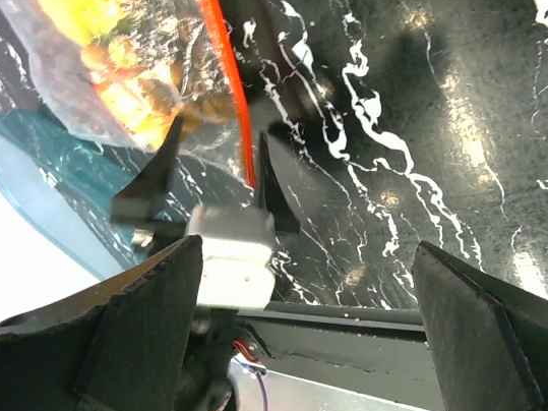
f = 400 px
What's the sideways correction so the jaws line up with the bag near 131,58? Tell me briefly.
Roughly 13.8 cm left for the bag near 131,58.
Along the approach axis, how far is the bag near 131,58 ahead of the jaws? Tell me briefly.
20.4 cm in the pointing direction.
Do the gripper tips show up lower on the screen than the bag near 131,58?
Yes.
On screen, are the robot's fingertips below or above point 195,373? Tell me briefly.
The robot's fingertips appear above point 195,373 in the image.
